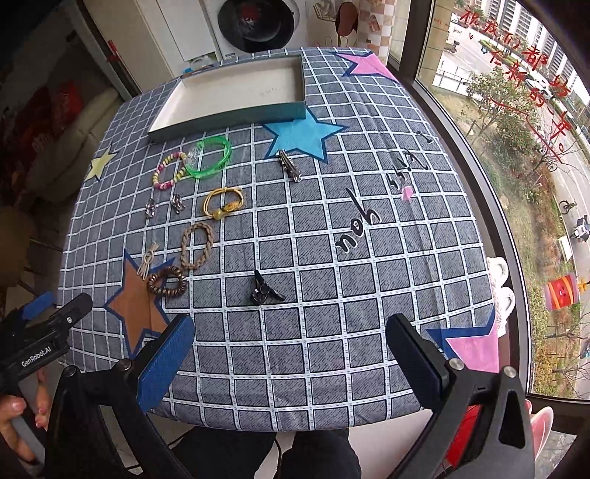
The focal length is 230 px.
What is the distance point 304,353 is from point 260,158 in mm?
257

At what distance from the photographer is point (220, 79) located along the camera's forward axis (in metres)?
0.39

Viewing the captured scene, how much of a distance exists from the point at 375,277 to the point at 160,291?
0.835ft

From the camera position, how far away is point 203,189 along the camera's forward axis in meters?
0.29

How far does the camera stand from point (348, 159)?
283 millimetres

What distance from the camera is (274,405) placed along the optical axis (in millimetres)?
203

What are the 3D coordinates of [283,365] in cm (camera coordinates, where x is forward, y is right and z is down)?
(21.8, -0.6, 12.1)

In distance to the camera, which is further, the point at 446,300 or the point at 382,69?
the point at 382,69

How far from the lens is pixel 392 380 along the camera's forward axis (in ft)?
0.65

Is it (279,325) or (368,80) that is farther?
(368,80)

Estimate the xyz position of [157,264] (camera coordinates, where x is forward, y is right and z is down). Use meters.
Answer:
(0.267, -0.175, 0.017)

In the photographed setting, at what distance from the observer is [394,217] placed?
0.824 ft

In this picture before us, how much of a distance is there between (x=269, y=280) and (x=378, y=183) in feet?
0.60

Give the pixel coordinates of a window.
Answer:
(516,147)

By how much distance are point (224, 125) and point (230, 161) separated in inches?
3.36

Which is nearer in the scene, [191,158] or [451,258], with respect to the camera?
[451,258]

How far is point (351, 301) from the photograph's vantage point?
23.1 centimetres

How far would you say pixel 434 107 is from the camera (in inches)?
31.10
